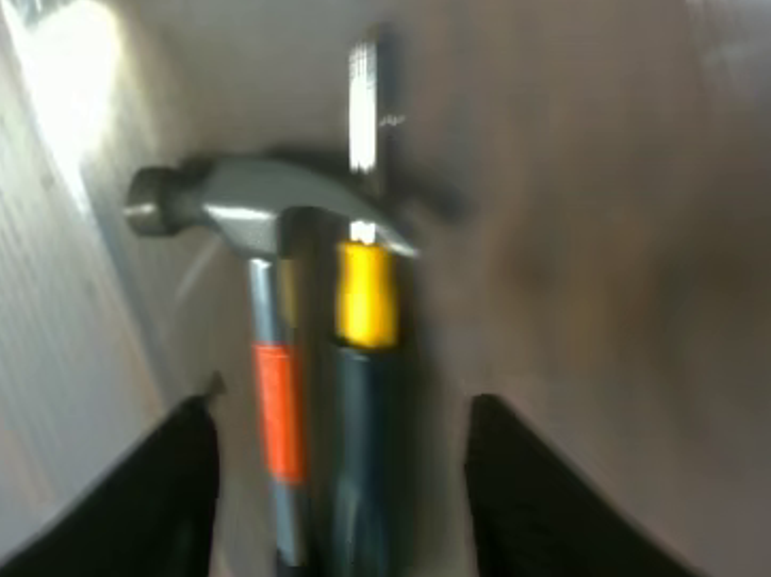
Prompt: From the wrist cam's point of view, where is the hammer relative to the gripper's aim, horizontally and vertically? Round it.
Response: 3 cm left; 0 cm up.

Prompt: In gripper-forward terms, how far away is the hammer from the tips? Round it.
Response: 8 cm.

